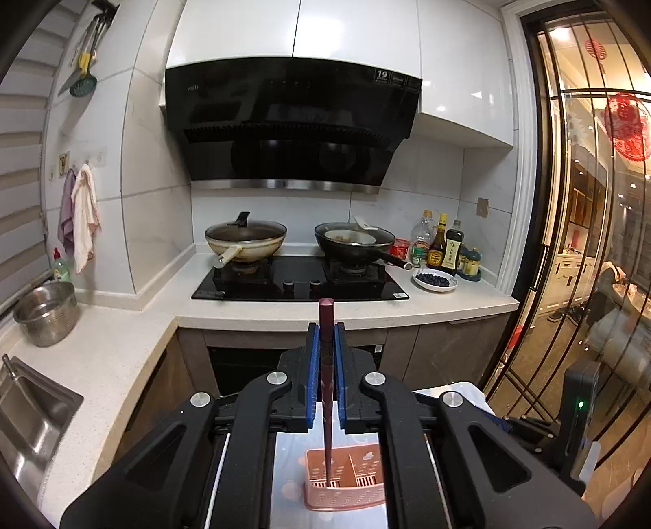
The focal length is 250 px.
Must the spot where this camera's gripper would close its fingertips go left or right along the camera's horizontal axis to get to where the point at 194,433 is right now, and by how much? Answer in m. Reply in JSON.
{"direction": "left", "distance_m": 0.035}

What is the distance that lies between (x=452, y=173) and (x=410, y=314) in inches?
36.63

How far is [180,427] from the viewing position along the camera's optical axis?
0.051 m

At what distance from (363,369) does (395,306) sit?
0.766 m

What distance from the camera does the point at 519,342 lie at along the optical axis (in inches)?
33.54

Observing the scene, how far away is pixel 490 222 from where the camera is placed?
103.8 centimetres

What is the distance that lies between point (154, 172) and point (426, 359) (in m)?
1.220

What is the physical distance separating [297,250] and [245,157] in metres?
0.510

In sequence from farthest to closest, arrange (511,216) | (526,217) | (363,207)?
(363,207)
(511,216)
(526,217)

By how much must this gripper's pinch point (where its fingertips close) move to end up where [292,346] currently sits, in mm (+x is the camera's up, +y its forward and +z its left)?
(-222, 619, 104)

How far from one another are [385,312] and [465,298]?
15.17 inches

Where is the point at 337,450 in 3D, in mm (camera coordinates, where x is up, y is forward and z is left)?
(-246, 264, -15)

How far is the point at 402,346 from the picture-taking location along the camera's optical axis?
823 millimetres

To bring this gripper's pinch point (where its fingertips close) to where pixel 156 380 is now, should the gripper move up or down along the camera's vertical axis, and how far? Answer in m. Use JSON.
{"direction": "down", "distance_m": 0.269}

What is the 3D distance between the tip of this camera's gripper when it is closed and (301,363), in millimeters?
41

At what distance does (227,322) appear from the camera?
67.6 cm

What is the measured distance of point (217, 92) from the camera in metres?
0.630

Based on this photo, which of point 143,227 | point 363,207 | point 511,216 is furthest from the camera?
point 363,207

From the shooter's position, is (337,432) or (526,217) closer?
(337,432)

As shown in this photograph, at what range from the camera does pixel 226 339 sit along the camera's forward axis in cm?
70.7

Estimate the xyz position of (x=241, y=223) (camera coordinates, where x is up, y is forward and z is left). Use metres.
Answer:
(0.150, 0.872, 0.308)

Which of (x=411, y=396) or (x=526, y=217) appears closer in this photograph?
(x=411, y=396)

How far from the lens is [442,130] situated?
2.968 feet

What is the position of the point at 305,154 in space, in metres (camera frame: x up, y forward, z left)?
(0.458, 0.973, 0.087)

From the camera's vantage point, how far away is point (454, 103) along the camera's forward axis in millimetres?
721

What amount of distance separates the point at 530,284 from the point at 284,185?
1.222 meters

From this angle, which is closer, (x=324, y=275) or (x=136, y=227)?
(x=136, y=227)
